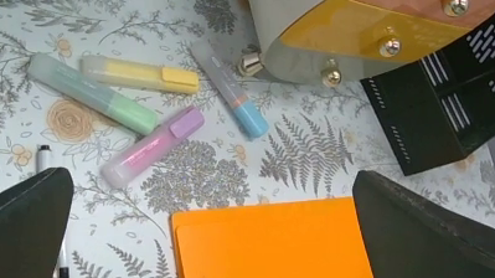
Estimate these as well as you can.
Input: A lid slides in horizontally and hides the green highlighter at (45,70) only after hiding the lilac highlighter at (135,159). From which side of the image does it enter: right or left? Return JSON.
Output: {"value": "right"}
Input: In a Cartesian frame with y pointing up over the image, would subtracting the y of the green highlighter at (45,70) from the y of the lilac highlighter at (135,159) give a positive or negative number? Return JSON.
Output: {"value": "negative"}
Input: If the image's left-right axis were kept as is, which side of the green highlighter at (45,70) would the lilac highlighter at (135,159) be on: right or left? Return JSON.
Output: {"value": "right"}
